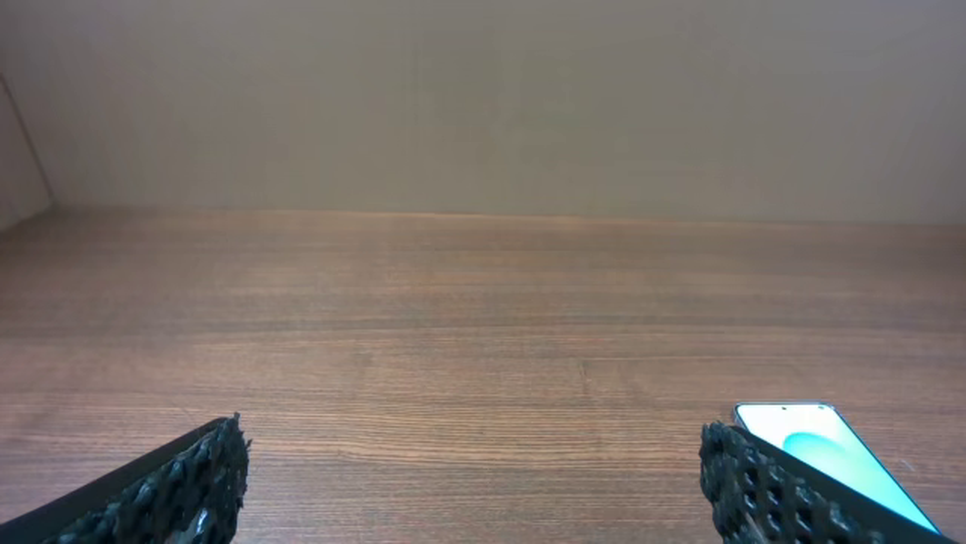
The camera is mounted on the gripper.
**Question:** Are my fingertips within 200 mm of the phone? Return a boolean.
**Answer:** False

